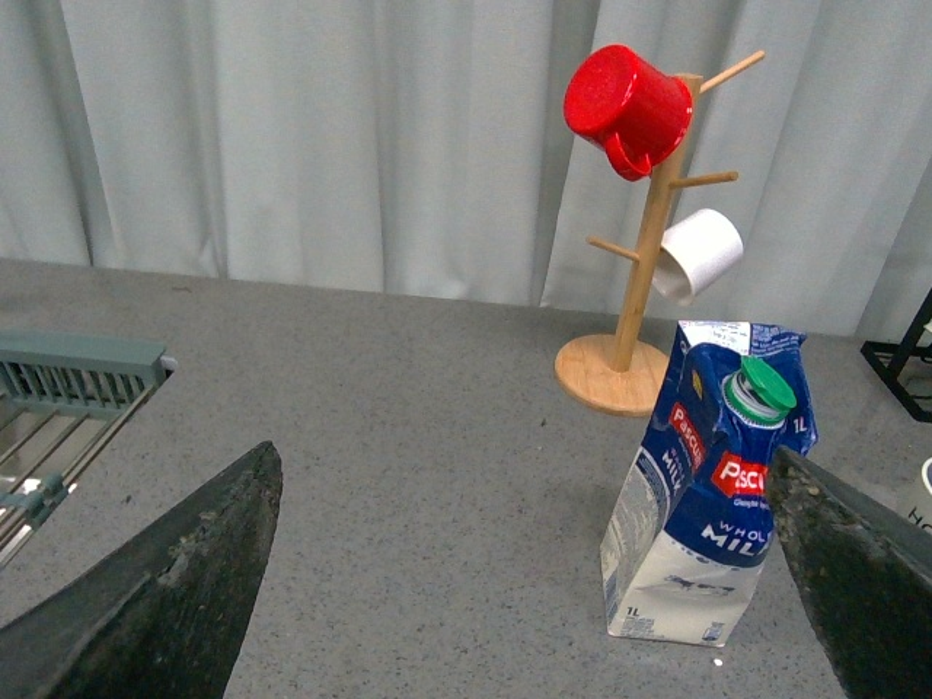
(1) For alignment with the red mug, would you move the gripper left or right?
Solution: Right
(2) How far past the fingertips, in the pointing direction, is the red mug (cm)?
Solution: 35.9 cm
